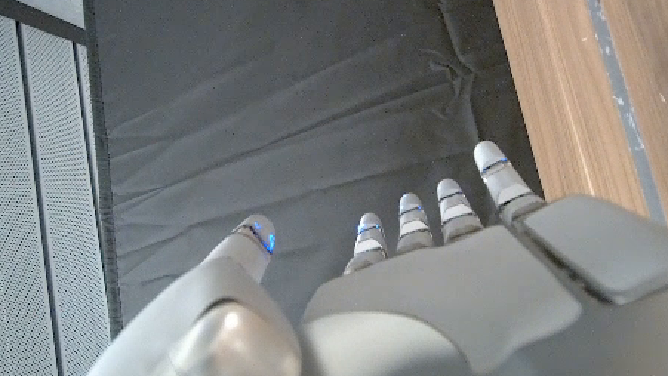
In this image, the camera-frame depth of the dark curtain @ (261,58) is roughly 25 inches.
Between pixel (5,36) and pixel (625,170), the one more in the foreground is pixel (625,170).
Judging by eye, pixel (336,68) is 23 inches from the camera.
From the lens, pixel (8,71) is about 51 inches away.
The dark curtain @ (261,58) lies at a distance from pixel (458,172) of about 16 inches.
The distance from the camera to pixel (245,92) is 25 inches.
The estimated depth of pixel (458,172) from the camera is 20 inches.
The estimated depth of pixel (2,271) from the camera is 46 inches.
